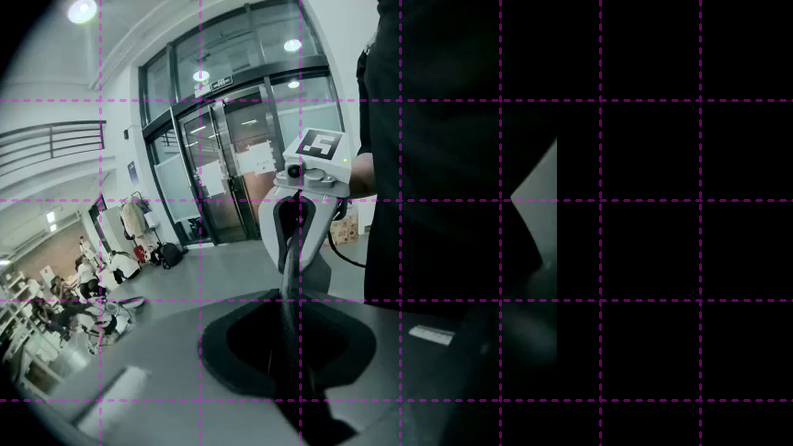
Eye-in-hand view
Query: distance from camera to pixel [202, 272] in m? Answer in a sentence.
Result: The camera depth at pixel [202, 272] is 1.74 m.
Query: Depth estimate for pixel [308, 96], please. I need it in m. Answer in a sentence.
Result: The z-distance from the camera to pixel [308, 96] is 1.42 m.
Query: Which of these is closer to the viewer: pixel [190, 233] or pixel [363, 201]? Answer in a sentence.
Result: Comparing pixel [190, 233] and pixel [363, 201], the smaller distance from the camera belongs to pixel [363, 201].
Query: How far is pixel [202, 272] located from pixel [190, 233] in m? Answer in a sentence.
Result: The actual distance between pixel [202, 272] and pixel [190, 233] is close to 1.14 m.
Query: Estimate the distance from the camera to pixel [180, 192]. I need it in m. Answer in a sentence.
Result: In camera coordinates, pixel [180, 192] has a depth of 2.13 m.
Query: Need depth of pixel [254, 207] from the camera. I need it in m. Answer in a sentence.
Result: From the viewpoint of this photo, pixel [254, 207] is 2.06 m away.
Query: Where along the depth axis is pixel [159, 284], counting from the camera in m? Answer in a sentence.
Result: The depth of pixel [159, 284] is 1.62 m.
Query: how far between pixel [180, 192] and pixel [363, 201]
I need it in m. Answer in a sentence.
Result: Measured point to point, pixel [180, 192] and pixel [363, 201] are 2.84 m apart.
